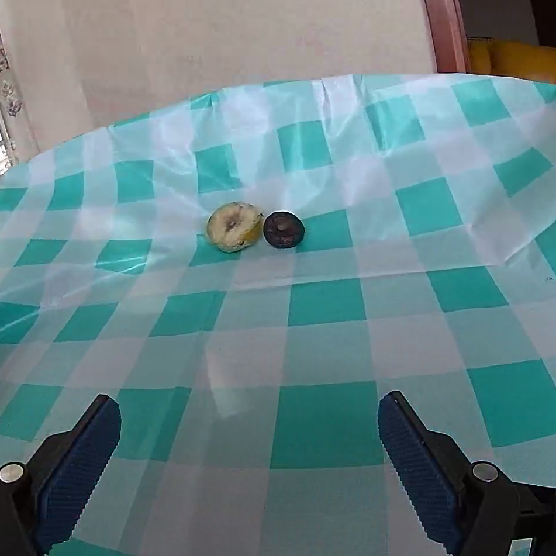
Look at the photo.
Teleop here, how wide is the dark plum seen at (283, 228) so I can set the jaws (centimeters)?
4.2 centimeters
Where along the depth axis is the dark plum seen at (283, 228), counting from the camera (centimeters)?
35.5 centimeters
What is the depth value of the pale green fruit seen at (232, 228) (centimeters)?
37.4 centimeters
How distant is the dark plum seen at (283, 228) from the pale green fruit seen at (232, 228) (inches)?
2.2 inches
